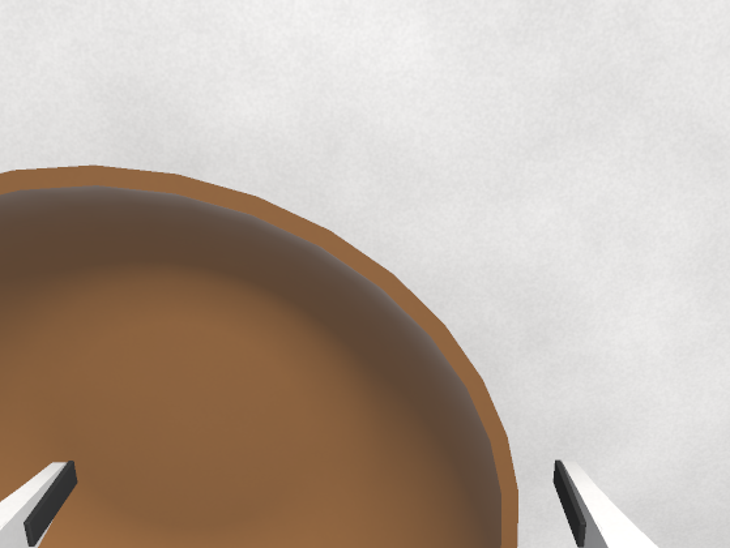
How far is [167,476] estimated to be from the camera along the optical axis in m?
0.160

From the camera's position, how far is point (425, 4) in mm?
126

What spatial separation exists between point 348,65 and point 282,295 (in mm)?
47

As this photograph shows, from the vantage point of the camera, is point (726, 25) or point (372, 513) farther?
point (372, 513)

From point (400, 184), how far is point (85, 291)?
0.222 feet

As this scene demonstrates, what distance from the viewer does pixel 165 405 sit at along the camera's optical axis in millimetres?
153

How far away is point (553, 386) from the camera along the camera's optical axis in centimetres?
15.5

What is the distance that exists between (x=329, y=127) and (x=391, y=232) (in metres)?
0.025

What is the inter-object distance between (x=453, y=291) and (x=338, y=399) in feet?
0.114

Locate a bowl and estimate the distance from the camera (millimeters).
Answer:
[213,388], 151 millimeters

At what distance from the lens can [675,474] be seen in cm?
16.4

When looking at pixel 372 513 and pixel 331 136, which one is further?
pixel 372 513

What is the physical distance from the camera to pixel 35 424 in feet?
0.507

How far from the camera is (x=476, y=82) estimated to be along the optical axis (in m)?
0.131

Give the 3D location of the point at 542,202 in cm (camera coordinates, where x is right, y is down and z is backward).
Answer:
(3.6, -1.4, -13.9)

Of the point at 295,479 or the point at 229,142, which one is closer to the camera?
the point at 229,142

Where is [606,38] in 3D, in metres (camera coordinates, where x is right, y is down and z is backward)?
(0.045, -0.044, -0.128)

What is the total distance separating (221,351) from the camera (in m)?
0.148
